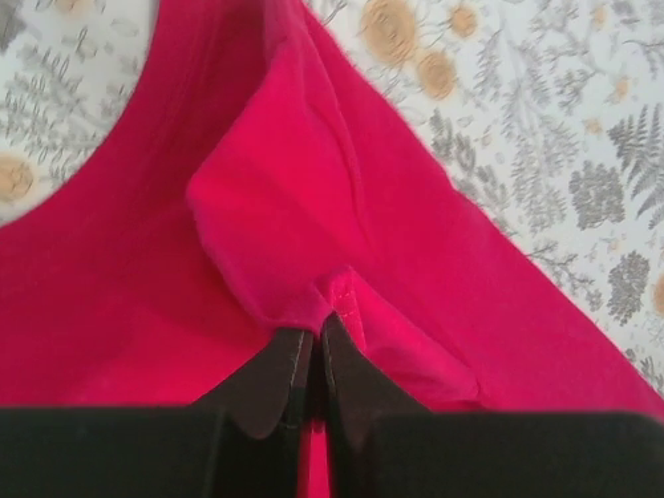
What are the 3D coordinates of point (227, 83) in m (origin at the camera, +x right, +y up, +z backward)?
(-0.049, 0.077, -0.242)

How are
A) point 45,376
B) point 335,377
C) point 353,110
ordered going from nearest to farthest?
point 335,377
point 45,376
point 353,110

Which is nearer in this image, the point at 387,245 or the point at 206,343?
the point at 206,343

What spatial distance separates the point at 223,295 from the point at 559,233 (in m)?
0.26

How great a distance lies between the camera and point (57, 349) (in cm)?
21.4

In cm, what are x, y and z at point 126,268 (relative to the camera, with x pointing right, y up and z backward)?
(-9.1, -0.9, -22.7)

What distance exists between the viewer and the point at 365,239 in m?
0.29

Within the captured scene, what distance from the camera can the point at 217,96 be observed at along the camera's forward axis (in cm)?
24.1

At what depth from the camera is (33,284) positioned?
0.21 meters

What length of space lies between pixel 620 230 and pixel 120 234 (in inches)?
14.97

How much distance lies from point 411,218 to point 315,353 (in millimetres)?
207

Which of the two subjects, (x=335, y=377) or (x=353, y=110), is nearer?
(x=335, y=377)

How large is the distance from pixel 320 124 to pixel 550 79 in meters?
0.19

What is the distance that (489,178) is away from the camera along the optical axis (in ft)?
1.13

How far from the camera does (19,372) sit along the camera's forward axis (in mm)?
207

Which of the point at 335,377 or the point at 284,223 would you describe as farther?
the point at 284,223

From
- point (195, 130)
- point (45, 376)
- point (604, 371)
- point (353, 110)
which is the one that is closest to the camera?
point (45, 376)

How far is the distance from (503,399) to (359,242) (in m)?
0.16

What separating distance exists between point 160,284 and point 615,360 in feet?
1.17

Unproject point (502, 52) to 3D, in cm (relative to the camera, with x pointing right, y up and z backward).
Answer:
(10.9, 12.6, -33.7)

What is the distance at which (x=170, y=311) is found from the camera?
0.773 feet

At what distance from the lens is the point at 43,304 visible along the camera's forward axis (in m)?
0.21

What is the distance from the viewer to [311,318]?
0.13m
